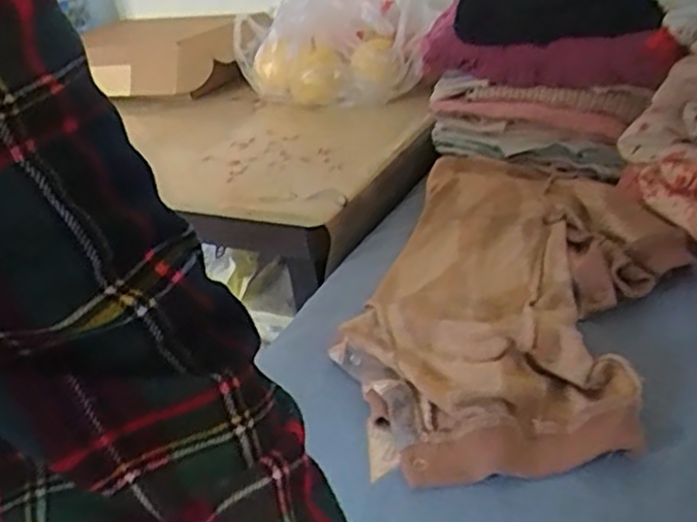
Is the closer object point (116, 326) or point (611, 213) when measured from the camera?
point (116, 326)

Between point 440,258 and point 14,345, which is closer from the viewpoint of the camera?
point 14,345

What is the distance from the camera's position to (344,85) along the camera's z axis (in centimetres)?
100.5

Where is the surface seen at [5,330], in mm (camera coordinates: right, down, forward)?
(-88, 18, 180)

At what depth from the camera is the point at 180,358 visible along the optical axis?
7.84 inches

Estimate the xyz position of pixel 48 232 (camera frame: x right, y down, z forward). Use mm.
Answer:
(-73, -7, 171)

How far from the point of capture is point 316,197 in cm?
77.7

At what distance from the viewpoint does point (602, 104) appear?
2.710 ft

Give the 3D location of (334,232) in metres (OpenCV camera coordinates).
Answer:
(-0.015, -0.029, 0.734)

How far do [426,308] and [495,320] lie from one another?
0.055 metres

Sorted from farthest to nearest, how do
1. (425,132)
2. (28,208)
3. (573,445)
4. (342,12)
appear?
(342,12) → (425,132) → (573,445) → (28,208)

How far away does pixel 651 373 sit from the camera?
1.771ft

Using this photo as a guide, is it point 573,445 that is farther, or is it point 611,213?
point 611,213

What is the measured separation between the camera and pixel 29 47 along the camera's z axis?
163mm

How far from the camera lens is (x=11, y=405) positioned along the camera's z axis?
181 millimetres

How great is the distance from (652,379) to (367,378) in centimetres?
21.0

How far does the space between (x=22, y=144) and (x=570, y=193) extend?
671 millimetres

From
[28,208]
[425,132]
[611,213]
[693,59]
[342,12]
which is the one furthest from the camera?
[342,12]

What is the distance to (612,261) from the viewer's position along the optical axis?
2.076ft

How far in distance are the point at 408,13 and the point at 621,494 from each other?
745 mm

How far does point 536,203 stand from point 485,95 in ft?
0.579

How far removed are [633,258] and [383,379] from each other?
0.894 feet

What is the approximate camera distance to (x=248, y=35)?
1.161 meters
